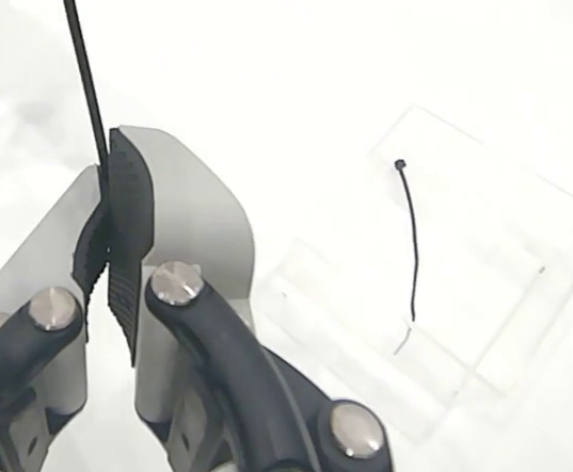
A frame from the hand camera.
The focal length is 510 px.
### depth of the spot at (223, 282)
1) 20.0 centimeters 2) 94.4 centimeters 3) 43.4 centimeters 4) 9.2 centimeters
4

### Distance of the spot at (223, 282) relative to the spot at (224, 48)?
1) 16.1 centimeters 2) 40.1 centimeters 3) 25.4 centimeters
3

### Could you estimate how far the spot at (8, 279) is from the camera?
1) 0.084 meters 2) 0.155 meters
1

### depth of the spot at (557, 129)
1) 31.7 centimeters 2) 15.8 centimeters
1

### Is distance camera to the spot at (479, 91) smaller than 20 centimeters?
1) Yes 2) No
2

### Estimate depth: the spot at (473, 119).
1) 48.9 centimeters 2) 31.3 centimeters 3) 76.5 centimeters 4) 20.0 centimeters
2

